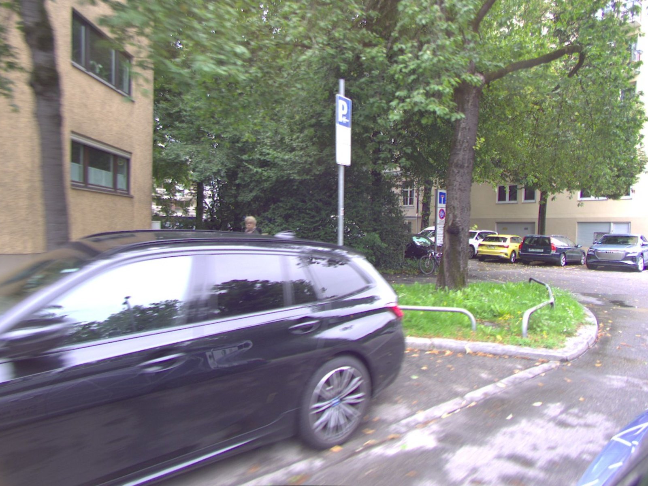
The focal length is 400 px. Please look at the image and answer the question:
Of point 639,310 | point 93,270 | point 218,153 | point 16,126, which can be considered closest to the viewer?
point 93,270

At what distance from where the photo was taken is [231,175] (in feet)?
48.7

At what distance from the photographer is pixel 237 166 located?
1466cm

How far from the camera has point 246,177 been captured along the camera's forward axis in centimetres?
1370

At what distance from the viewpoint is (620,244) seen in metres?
17.4

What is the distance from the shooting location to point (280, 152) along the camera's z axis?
12480mm

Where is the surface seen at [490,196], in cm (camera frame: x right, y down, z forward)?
(1304, -351, 3236)

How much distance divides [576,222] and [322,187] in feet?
74.7

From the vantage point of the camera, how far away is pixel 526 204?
30.4m

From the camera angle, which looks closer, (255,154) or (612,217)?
(255,154)

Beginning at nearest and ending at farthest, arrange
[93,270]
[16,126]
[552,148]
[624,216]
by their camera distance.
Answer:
[93,270], [16,126], [552,148], [624,216]

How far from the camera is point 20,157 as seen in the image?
25.4 ft

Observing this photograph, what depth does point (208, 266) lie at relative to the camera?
7.80 feet

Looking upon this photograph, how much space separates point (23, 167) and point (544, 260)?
2345 cm

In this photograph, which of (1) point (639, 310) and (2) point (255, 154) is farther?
(2) point (255, 154)

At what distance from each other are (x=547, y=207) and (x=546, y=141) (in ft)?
37.9

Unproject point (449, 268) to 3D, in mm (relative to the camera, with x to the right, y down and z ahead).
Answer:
(2438, 483, 8025)

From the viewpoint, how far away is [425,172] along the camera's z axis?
1883 cm

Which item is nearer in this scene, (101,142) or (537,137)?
(101,142)

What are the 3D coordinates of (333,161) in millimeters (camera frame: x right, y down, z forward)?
(279, -2401, 12299)

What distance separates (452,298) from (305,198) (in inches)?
286

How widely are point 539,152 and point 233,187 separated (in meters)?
10.6

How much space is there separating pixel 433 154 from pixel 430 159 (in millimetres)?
2425
